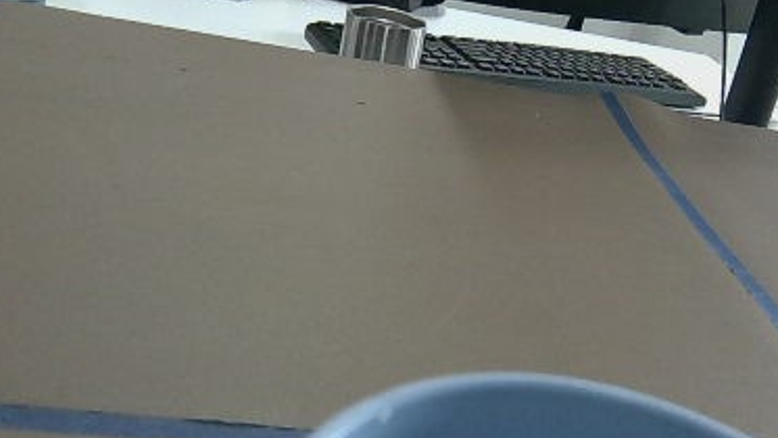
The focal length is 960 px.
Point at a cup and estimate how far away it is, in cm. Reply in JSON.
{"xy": [376, 34], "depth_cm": 67.3}
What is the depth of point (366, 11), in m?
0.70
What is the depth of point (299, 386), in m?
0.30
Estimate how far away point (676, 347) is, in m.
0.38
